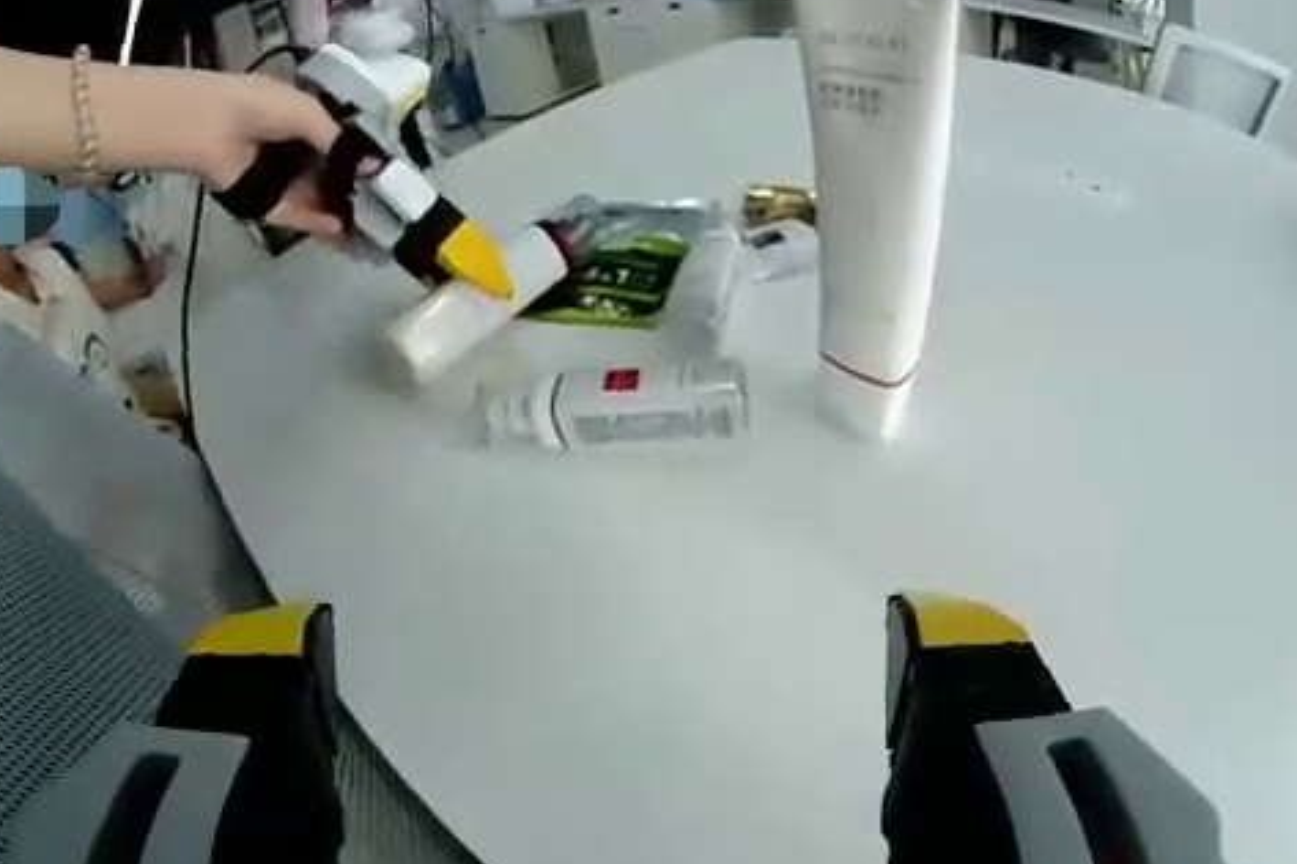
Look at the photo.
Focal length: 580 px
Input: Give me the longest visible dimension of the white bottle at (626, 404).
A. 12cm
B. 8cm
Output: A.
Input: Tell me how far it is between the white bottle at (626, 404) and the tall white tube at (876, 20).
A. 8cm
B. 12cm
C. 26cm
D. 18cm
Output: D.
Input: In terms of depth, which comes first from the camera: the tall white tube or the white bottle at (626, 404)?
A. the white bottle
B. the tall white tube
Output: B.
